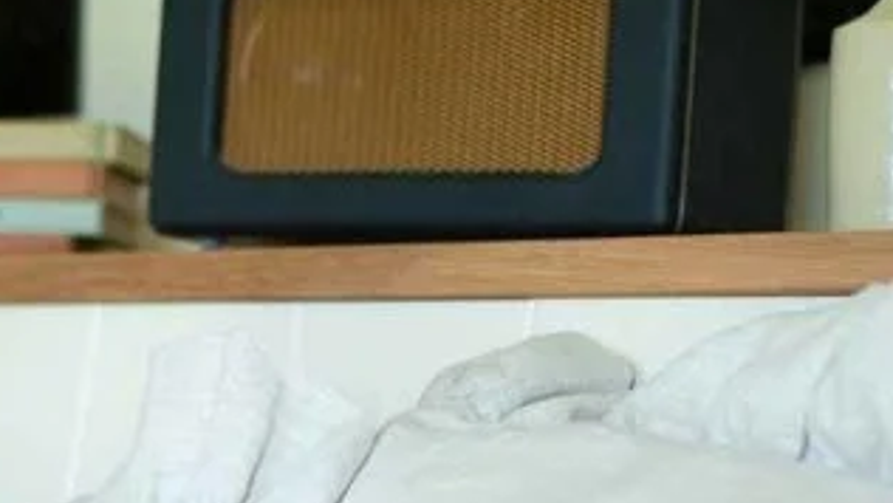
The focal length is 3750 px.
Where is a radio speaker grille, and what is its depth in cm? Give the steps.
Pixel: (419, 72)
Edges: (227, 80), (608, 63)
Apparent size = sqrt((608 - 227)^2 + (80 - 63)^2) = 381 px
True size ≈ 15.9 cm
Distance = focal length * true size / apparent size = 3750 * 15.9 / 381 = 156.5 cm
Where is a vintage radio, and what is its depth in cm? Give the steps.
Pixel: (484, 49)
Edges: (162, 72), (801, 21)
Apparent size = sqrt((801 - 162)^2 + (72 - 21)^2) = 641 px
True size ≈ 26.5 cm
Distance = focal length * true size / apparent size = 3750 * 26.5 / 641 = 155.0 cm
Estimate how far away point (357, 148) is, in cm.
157.6
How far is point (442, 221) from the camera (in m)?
1.539
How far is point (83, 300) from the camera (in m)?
1.614
